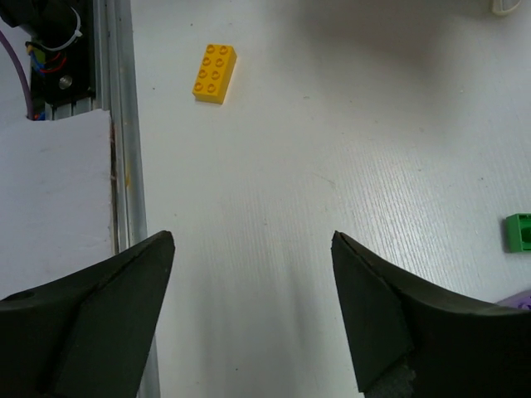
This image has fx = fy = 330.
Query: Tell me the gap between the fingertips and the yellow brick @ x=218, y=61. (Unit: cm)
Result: 28.3 cm
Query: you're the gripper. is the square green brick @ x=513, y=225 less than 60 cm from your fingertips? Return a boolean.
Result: true
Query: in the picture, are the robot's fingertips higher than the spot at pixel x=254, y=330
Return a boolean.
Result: true
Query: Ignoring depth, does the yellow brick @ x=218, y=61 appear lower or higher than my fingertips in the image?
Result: higher
